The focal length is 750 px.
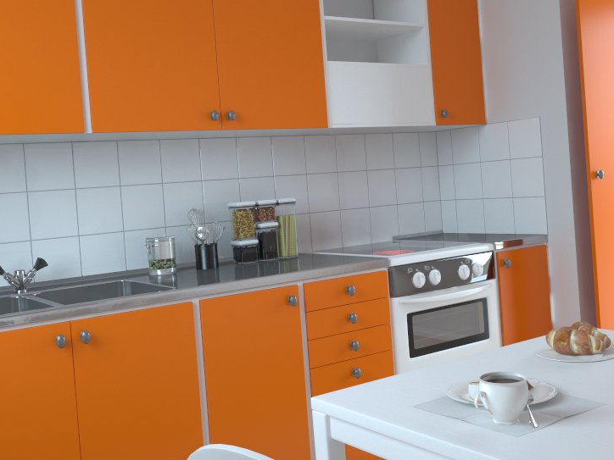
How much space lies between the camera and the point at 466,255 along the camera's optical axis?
324 centimetres

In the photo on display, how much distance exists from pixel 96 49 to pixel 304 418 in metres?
1.52

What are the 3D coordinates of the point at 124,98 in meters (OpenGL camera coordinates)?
(-0.66, 0.47, -2.67)

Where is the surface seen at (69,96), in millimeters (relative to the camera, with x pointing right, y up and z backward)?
(-821, 462, -2553)

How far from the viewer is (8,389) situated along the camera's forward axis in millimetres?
2152

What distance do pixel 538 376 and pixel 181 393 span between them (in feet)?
4.38

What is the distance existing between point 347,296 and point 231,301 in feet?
1.65

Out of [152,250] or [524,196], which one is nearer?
[152,250]

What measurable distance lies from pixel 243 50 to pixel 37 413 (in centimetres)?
156

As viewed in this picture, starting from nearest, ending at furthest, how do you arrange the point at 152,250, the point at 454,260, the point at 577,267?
the point at 152,250
the point at 454,260
the point at 577,267

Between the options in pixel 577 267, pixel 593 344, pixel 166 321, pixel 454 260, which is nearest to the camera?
pixel 593 344

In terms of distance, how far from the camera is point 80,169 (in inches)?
116

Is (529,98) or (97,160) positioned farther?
(529,98)

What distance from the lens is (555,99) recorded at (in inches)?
136

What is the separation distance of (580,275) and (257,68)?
1.74 m

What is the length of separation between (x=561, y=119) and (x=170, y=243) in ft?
6.05

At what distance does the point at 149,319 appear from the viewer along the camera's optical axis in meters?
2.40

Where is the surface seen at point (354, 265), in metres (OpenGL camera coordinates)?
(0.18, -0.14, -2.88)

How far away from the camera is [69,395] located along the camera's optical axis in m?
2.25

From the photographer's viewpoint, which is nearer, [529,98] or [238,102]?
[238,102]

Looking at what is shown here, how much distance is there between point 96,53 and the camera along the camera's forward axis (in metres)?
2.61

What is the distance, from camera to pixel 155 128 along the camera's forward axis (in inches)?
108

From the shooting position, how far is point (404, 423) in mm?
1248
